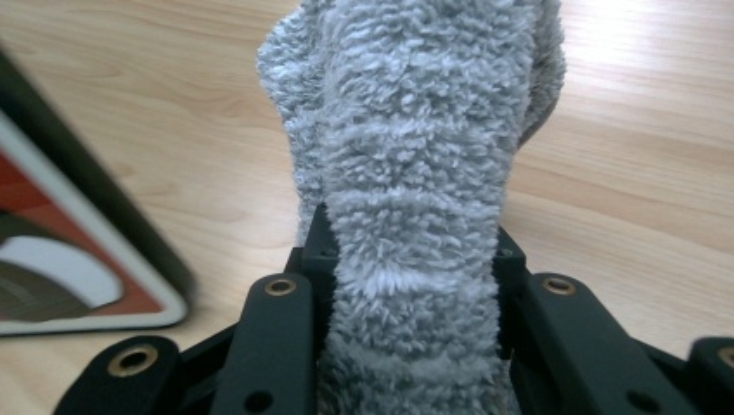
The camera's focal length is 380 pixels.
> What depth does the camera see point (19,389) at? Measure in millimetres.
172
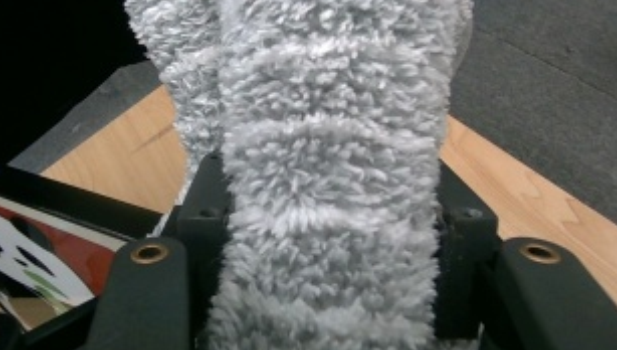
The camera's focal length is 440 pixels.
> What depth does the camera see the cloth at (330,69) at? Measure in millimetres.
73
